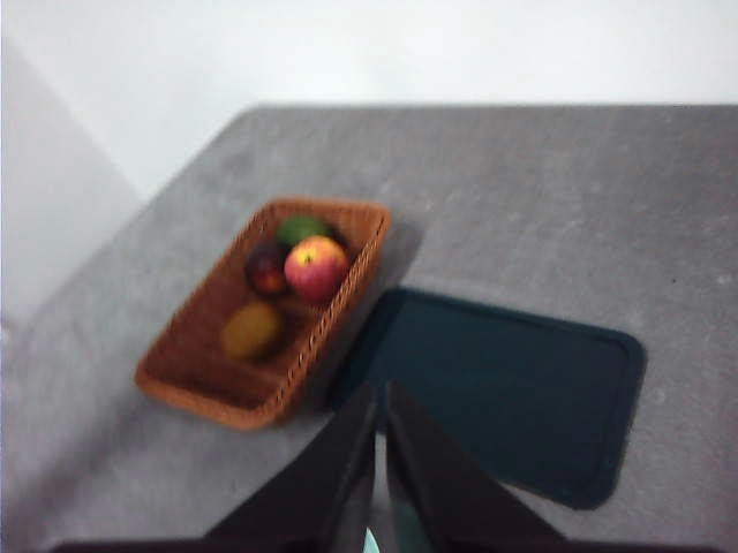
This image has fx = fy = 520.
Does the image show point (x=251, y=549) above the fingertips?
No.
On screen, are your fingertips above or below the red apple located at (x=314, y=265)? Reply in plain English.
The fingertips appear below the red apple located at (x=314, y=265) in the picture.
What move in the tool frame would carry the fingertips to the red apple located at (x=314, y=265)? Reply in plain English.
It's 6.8cm left, 11.8cm down and 41.2cm forward in the gripper's frame.
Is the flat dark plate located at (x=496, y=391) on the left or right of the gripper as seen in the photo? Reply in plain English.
My answer: right.
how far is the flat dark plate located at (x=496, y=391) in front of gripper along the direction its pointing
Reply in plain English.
Still 29.7cm.
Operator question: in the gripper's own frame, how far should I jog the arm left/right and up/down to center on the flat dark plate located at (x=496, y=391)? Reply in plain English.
Move the gripper 10.7cm right and 19.7cm down.
